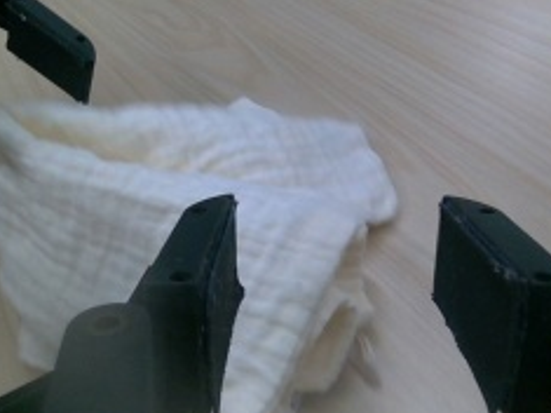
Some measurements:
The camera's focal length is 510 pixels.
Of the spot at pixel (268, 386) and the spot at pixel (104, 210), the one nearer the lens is the spot at pixel (268, 386).
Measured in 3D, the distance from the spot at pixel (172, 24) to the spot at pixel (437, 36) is 0.181 m.
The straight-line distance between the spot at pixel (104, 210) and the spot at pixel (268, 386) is 0.089 m.
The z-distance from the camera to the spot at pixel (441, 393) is 0.162 m.
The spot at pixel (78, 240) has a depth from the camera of 0.190 m.
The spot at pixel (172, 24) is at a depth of 0.357 m.
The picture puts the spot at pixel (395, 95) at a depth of 0.259 m.
